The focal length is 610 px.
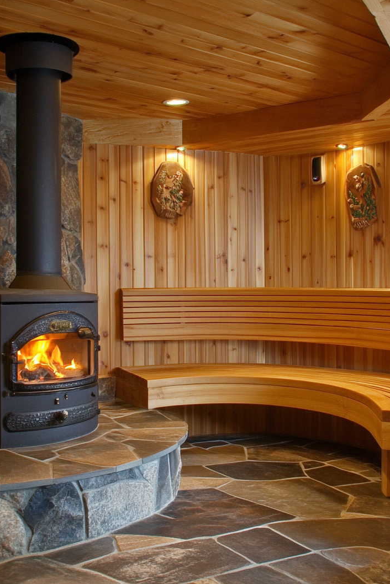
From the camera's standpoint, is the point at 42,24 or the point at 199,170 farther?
the point at 199,170

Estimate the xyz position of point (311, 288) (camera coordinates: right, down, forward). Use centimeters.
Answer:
(97, -3, 509)

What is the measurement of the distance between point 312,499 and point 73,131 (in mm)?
3233

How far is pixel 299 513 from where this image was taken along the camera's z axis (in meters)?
3.34

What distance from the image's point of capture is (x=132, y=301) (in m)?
4.97

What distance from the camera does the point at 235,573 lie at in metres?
2.63

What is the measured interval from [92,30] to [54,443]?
7.57 feet

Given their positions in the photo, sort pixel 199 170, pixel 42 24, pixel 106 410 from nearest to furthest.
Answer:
pixel 42 24
pixel 106 410
pixel 199 170

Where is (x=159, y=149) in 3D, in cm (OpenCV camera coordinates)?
(-30, -121, 515)

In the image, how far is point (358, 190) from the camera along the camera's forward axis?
16.5 feet

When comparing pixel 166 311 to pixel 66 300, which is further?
pixel 166 311

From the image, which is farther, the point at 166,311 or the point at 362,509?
the point at 166,311

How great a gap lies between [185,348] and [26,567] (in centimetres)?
276

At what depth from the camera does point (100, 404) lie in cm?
469

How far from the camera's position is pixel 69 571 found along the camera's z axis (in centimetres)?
263

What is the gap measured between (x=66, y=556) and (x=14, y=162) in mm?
2706

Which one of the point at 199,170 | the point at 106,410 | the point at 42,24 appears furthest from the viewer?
the point at 199,170

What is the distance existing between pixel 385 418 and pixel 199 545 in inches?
50.5

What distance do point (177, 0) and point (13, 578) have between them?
2747mm

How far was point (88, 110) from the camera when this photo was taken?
4.67 metres

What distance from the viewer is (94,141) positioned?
16.1 feet

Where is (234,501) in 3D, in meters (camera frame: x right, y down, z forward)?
(0.23, 1.21, 3.52)

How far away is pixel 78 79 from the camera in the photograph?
4.01 meters
